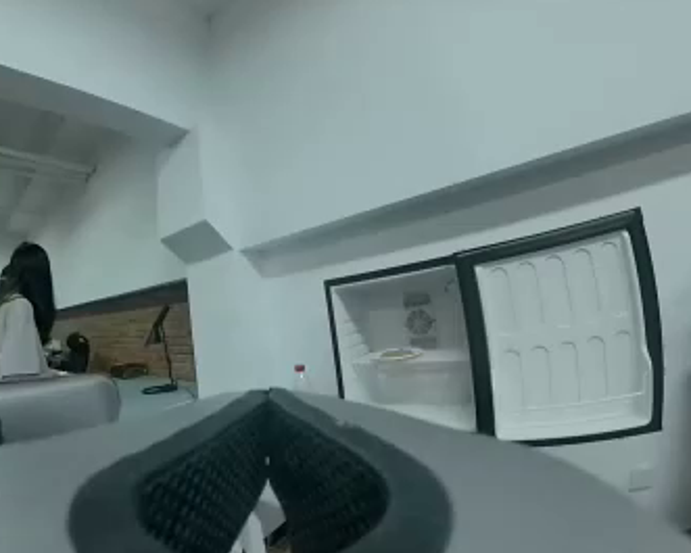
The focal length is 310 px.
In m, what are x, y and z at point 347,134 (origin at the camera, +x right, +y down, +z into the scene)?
(0.023, -0.541, 1.147)

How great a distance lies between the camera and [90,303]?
2.377 meters

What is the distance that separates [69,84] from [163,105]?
0.461 metres

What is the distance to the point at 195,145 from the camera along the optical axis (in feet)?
4.265

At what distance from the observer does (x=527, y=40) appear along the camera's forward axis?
849 millimetres

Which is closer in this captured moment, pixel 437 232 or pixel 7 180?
pixel 437 232

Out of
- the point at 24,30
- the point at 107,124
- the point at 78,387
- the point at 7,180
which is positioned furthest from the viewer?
the point at 7,180

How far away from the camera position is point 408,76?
103.5 centimetres

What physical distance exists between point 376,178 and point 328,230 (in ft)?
1.102

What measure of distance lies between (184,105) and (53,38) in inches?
27.73

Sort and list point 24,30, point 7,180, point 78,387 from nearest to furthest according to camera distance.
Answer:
point 78,387 → point 24,30 → point 7,180

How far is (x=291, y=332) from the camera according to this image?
144.8 cm

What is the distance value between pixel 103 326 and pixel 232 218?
2.110 metres

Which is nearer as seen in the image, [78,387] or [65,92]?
[78,387]

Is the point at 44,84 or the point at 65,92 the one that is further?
the point at 65,92

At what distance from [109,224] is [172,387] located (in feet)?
5.098

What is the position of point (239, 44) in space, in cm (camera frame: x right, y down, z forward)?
(-53.9, -128.8, 140.2)

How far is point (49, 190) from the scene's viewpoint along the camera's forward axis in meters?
2.757

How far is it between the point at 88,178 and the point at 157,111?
210.0 cm

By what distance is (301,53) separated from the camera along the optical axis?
122.8 cm

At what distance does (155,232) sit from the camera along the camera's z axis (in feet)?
5.926

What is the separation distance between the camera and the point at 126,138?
2034 millimetres

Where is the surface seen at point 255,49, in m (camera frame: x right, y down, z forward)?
(-0.421, -1.188, 1.347)
